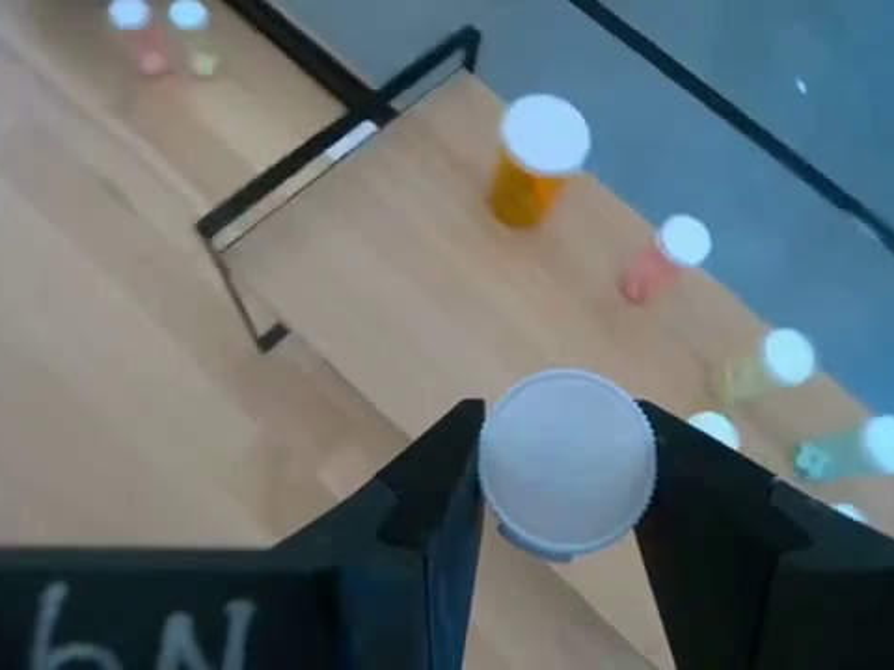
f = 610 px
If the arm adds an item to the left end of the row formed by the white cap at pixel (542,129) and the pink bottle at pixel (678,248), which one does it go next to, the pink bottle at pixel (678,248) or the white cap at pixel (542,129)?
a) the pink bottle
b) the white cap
b
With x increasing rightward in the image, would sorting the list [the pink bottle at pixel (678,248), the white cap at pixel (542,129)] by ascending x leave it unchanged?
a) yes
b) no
b
